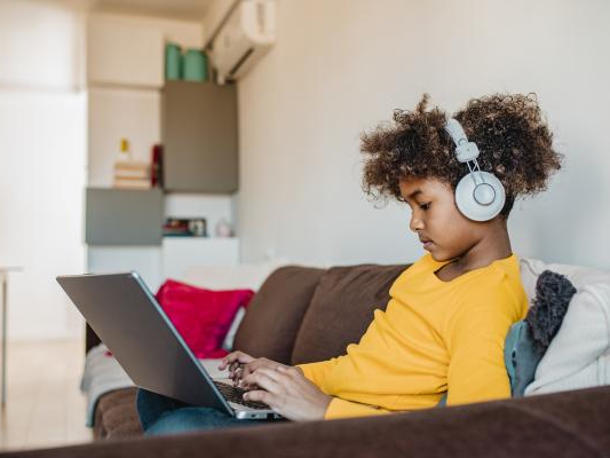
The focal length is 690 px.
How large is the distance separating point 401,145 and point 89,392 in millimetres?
1668

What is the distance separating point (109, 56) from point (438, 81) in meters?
3.52

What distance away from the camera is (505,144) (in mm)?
1201

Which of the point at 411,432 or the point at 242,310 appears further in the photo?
the point at 242,310

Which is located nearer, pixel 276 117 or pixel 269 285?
pixel 269 285

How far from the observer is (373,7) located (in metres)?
2.49

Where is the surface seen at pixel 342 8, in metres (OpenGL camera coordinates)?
(0.15, 0.89, -2.79)

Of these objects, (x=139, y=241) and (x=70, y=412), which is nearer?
(x=70, y=412)

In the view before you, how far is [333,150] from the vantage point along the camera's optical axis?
286 cm

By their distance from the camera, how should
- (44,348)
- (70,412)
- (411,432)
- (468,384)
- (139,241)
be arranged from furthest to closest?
(44,348)
(139,241)
(70,412)
(468,384)
(411,432)

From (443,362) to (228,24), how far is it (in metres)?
3.61

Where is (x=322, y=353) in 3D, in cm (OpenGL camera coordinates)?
(5, -33, -186)

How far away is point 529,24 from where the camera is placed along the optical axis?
5.25 feet

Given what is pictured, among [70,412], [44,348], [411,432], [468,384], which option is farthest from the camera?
[44,348]

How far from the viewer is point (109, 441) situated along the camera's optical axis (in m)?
0.55

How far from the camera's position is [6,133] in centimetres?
658

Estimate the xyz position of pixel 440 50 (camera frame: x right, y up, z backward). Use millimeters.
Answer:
(395, 520, -2022)

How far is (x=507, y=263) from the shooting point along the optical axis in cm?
115

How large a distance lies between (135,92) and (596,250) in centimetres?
448

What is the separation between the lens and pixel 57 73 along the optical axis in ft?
21.0

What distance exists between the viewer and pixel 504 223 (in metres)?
1.23

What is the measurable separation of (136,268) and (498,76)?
3.76m

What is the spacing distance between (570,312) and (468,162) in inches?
14.7
